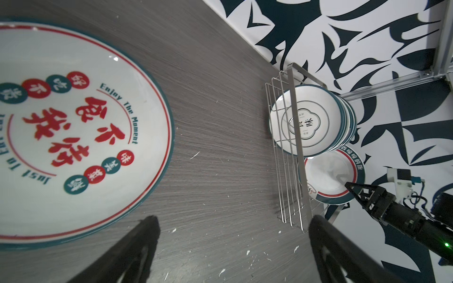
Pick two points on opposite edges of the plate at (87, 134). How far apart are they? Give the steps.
Real span ≈ 19.9 cm
Opposite edges: (86, 35), (86, 235)
Span in the image = 235 − 35 = 200 px
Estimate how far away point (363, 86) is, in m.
0.71
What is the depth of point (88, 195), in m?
0.17
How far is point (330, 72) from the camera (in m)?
0.64
